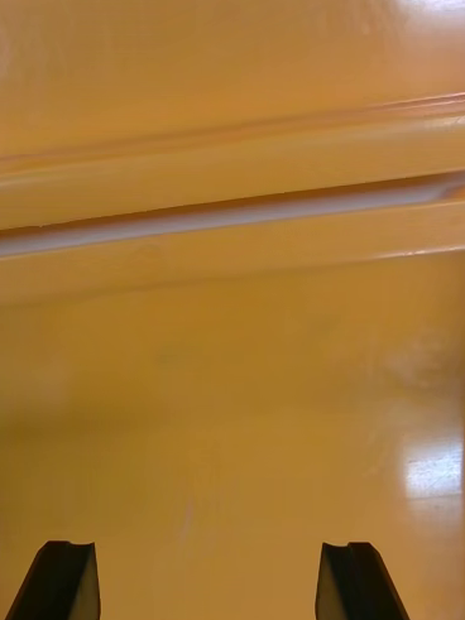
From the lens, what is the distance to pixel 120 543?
0.816 feet

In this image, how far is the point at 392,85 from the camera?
186 millimetres

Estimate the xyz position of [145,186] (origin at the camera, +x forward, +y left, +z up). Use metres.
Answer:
(0.132, 0.023, 0.033)

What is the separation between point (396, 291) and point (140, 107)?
0.126m

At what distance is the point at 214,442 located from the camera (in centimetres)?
23.2

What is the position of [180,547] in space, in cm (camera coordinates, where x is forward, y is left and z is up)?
(25.1, 2.7, -12.1)

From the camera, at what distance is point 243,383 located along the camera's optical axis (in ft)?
0.729

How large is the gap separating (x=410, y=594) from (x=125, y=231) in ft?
0.821

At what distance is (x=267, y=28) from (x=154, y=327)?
0.400 ft

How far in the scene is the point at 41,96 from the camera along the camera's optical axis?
0.182 meters

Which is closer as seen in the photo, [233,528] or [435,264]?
[435,264]

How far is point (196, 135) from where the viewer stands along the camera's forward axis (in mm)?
188

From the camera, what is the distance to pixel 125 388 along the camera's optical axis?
22.1 centimetres

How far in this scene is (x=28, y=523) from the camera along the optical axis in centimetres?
24.3

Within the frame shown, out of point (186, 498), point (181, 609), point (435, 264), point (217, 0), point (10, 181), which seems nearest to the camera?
point (10, 181)

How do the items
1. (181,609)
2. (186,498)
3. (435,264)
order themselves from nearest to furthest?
1. (435,264)
2. (186,498)
3. (181,609)

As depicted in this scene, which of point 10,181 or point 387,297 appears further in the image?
point 387,297

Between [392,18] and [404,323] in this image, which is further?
[404,323]

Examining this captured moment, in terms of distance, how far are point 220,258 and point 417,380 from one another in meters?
0.130

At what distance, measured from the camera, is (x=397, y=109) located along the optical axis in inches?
7.39

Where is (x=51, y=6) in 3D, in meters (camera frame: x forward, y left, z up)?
(0.172, 0.064, 0.107)

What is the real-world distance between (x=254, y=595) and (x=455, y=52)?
26.7cm

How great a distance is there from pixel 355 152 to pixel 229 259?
43 mm
